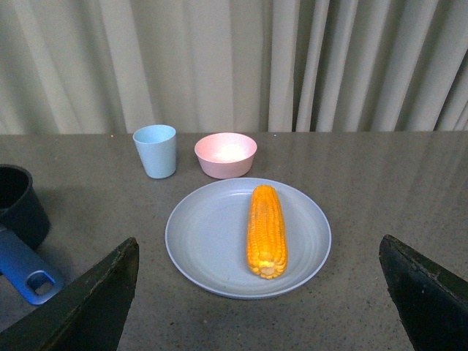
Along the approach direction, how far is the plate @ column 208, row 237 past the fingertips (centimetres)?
24.0 cm

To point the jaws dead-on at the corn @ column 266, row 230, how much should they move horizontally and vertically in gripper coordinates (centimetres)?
3.2 cm to the right; 16.8 cm down

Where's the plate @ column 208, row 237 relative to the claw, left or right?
left

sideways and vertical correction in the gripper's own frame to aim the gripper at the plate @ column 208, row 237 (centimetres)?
4.6 cm to the left; 20.8 cm down

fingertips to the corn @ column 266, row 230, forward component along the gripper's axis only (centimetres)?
20.6 cm

